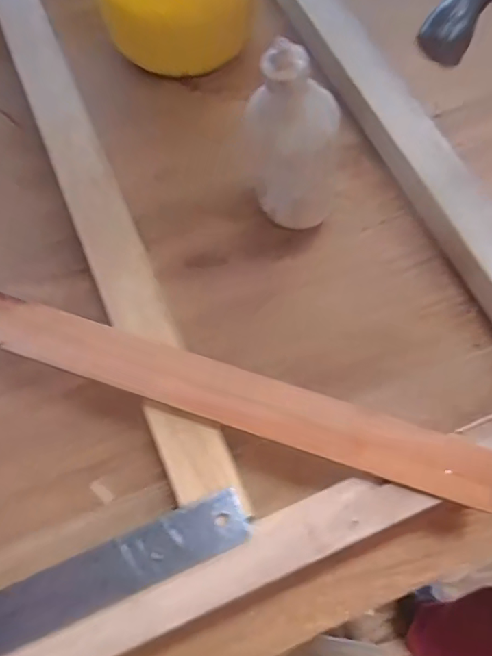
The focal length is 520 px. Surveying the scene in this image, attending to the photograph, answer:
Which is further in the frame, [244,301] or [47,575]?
[244,301]

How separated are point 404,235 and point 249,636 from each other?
368 millimetres

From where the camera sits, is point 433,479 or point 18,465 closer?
point 433,479

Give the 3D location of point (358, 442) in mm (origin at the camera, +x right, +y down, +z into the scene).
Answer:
(81, 82, 358)

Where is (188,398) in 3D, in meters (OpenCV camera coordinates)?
(-0.041, 0.054, 0.380)

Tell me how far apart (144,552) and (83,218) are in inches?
11.16

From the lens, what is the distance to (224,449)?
375 millimetres

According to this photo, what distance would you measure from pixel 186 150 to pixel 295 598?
0.41 metres

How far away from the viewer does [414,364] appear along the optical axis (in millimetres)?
438

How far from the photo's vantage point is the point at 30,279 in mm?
492

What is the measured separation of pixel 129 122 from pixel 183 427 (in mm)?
333

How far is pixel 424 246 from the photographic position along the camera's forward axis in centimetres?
48.7

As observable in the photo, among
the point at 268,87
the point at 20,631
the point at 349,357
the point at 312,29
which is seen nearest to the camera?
the point at 20,631

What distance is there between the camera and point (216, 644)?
34.8cm

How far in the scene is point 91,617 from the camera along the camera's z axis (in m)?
0.32

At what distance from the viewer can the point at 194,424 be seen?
14.98 inches

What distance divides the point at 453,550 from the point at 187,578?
0.655 ft

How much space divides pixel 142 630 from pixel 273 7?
0.61m

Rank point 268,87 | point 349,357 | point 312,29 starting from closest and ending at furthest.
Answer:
point 268,87 → point 349,357 → point 312,29

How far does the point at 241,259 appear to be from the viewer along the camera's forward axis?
1.603 ft

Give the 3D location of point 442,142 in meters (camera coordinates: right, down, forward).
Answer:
(0.183, -0.168, 0.490)

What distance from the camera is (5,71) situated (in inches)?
23.19
